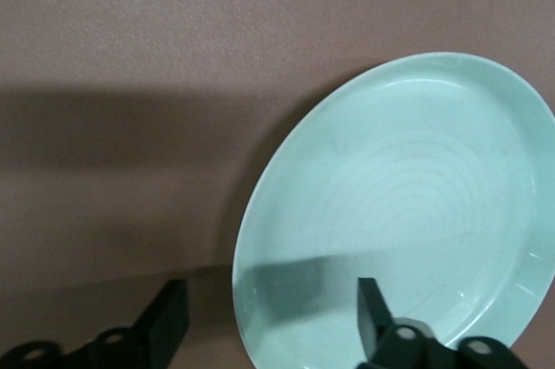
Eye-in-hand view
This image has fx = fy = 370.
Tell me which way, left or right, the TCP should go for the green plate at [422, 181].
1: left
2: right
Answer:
2
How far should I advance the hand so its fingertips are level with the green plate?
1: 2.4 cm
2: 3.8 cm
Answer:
1
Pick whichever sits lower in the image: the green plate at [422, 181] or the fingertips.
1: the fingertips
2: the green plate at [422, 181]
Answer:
1
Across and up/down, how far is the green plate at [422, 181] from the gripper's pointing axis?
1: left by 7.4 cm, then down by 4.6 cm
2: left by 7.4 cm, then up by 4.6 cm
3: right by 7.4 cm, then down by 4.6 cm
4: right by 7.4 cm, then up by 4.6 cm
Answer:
4
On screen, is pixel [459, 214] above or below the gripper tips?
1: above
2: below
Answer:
1
